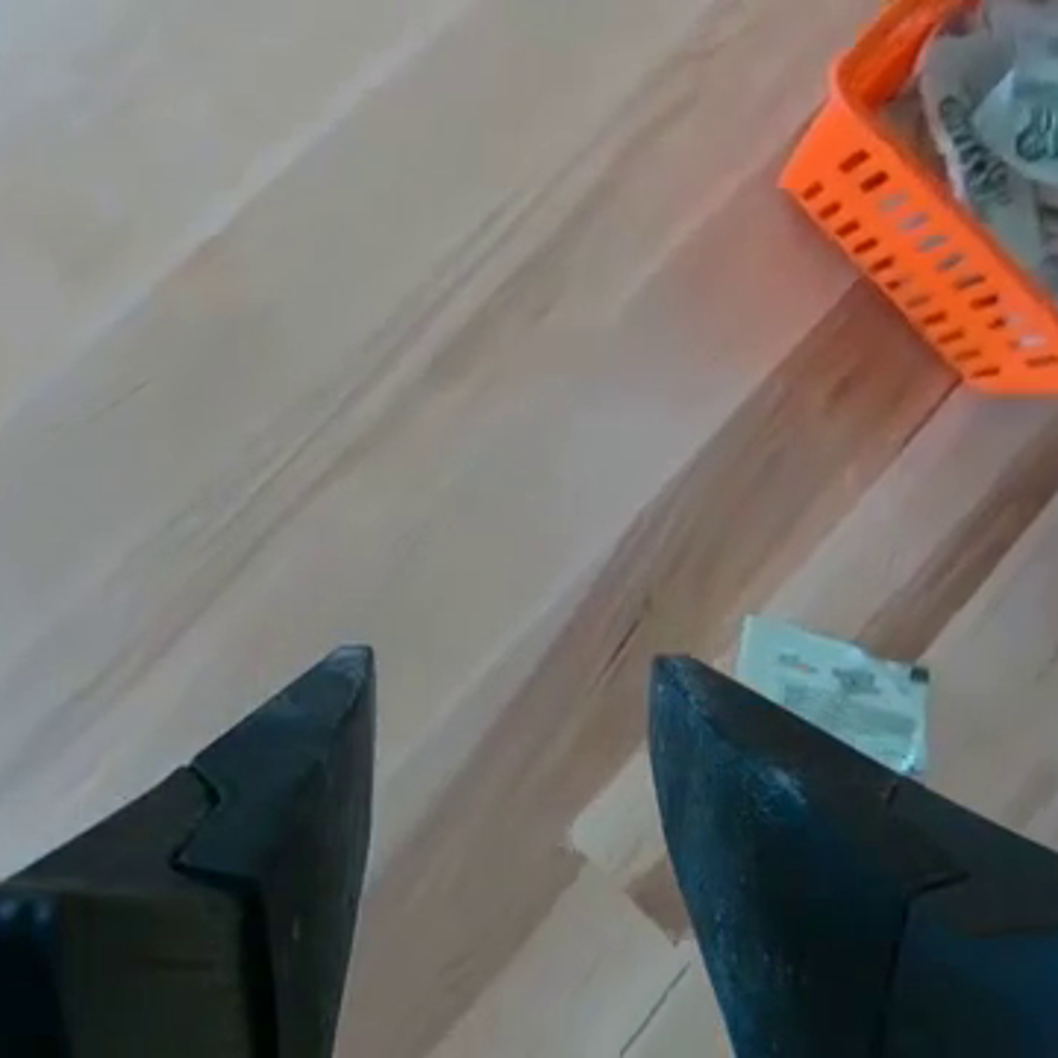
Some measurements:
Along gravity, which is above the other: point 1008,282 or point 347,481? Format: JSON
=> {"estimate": "point 1008,282"}
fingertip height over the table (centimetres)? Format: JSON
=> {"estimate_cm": 14.6}
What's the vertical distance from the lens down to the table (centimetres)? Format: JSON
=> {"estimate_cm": 25.4}
